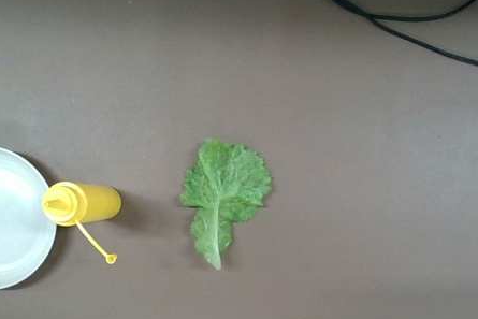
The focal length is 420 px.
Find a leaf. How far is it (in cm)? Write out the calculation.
Position in the image: (229, 182)
Opposite edges: (192, 233), (249, 150)
Span in pixels = sqrt((249 - 192)^2 + (233 - 150)^2) = 101 px
Actual span: about 13.9 cm
Depth = focal length * actual span / span in pixels = 420 * 13.9 / 101 = 57.8 cm
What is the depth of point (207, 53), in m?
0.574
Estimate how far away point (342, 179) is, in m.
0.584
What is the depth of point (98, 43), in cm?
57.3
